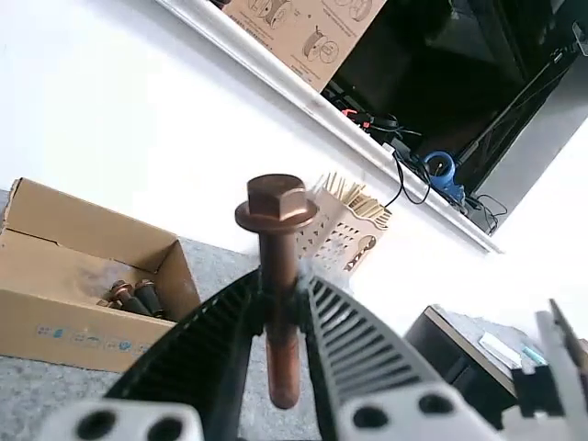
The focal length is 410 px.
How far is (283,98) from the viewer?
0.57m

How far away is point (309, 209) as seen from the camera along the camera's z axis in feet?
0.37

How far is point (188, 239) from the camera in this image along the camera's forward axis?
1.959 feet

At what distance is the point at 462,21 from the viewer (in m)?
1.42

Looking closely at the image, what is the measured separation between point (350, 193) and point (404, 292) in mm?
515

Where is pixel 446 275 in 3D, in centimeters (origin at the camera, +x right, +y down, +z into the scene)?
(45.4, 16.2, 123.5)

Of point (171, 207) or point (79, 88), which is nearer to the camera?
point (79, 88)

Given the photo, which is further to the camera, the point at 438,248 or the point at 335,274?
the point at 438,248

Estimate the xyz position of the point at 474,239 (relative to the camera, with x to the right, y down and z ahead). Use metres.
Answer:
(0.519, 0.054, 1.189)

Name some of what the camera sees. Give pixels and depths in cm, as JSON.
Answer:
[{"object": "bolt", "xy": [277, 241], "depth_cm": 11.2}]

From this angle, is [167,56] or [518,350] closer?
[167,56]

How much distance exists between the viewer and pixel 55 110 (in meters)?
0.41

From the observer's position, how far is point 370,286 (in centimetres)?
101.1

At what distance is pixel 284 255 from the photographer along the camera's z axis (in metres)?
0.12

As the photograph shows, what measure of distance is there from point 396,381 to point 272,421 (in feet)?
1.00

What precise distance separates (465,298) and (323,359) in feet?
4.86

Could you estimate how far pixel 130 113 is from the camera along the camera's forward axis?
45.7cm

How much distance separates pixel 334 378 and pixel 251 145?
515 millimetres
